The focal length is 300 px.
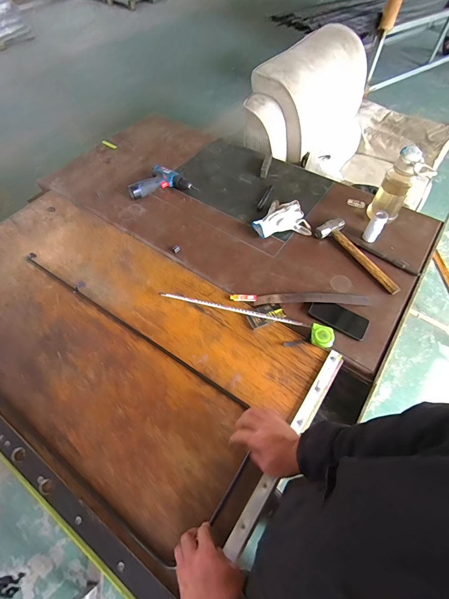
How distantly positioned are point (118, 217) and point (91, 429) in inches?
27.70

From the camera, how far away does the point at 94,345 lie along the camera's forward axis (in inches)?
31.39

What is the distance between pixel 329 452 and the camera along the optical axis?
19.76 inches

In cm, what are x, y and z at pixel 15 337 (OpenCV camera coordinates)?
(-57.2, 10.3, 81.9)

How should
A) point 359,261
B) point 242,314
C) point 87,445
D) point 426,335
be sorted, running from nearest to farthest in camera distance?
1. point 87,445
2. point 242,314
3. point 359,261
4. point 426,335

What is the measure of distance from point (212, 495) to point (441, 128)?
88.00 inches

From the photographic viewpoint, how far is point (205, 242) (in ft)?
3.23

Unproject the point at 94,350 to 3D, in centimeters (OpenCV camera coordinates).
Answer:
(-34.3, 13.5, 79.0)

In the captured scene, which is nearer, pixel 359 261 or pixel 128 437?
pixel 128 437

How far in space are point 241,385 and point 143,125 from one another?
4.161 feet

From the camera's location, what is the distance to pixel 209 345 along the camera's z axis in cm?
79.9

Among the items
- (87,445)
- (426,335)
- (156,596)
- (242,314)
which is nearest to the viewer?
(156,596)

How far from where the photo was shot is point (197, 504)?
0.61 m

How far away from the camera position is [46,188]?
1197mm

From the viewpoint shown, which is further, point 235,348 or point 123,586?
point 235,348

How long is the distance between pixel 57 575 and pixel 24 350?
3.098 ft

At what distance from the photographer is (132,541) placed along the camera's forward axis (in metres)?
0.58

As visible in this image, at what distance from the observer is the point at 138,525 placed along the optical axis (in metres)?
0.59

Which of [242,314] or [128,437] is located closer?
[128,437]

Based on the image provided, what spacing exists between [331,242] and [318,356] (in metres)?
0.42

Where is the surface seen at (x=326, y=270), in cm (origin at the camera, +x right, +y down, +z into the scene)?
(32.0, -9.0, 93.3)

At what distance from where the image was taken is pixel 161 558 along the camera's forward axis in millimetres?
563

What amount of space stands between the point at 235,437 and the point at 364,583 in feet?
1.23
